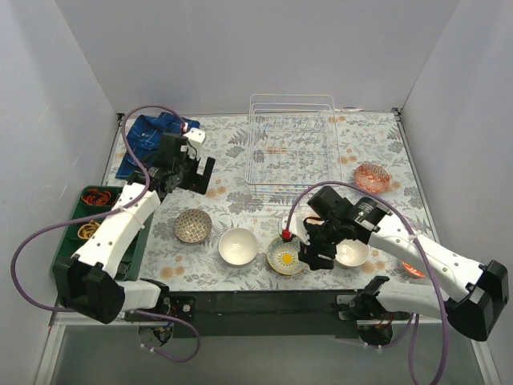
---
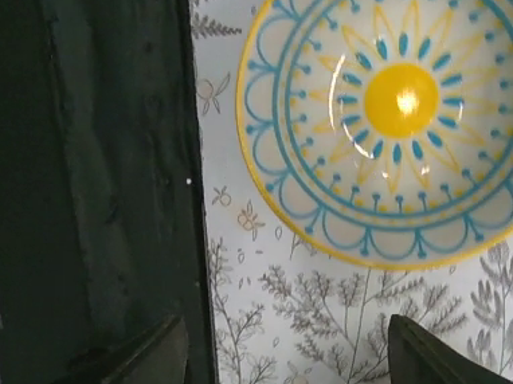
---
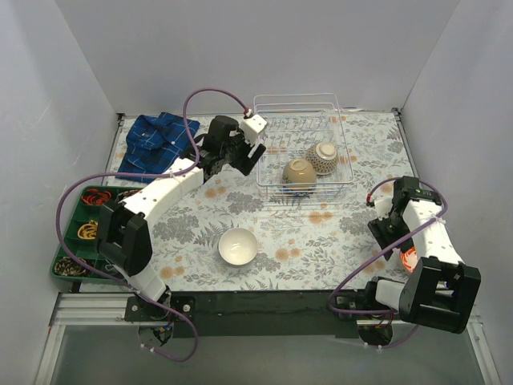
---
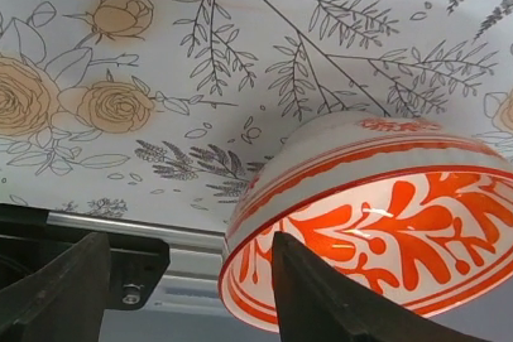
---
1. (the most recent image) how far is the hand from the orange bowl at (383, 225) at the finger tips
117 mm
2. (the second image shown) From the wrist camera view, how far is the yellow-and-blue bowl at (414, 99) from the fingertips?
128 mm
